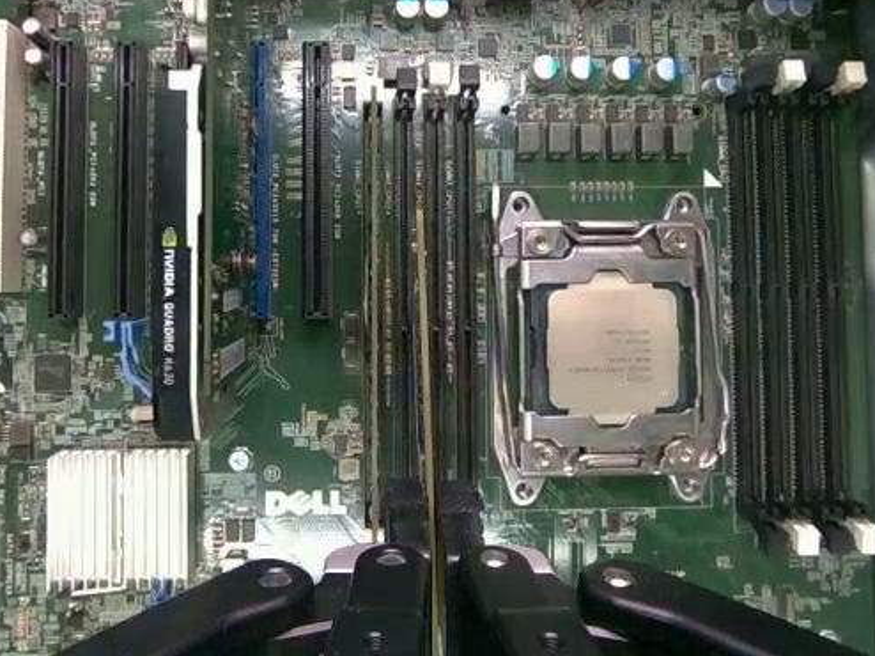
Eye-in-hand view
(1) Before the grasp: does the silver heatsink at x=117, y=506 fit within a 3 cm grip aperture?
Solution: no
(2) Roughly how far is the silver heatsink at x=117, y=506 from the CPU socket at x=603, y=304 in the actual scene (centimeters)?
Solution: 16.7
